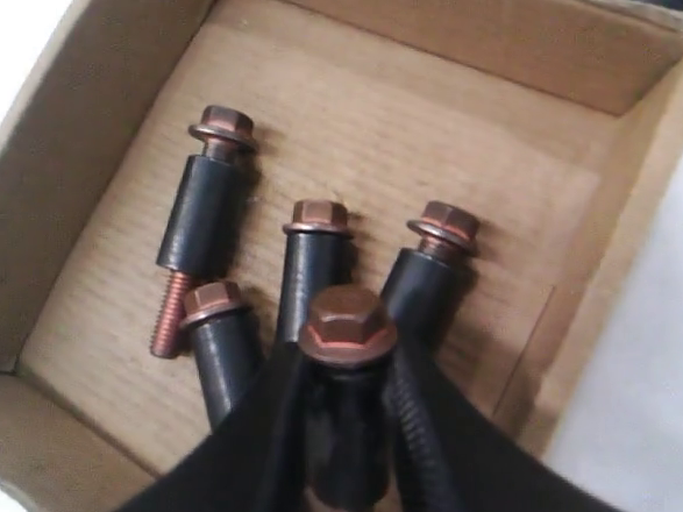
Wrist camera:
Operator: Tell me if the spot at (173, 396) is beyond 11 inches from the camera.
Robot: No
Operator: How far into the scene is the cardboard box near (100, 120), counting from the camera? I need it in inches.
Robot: 7 inches, roughly.
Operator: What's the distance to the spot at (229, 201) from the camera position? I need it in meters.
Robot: Around 0.17 meters.
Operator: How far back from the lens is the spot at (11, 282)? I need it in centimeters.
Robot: Depth: 18 centimeters.
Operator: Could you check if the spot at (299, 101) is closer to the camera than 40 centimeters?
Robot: Yes
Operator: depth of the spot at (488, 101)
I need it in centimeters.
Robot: About 16 centimeters.
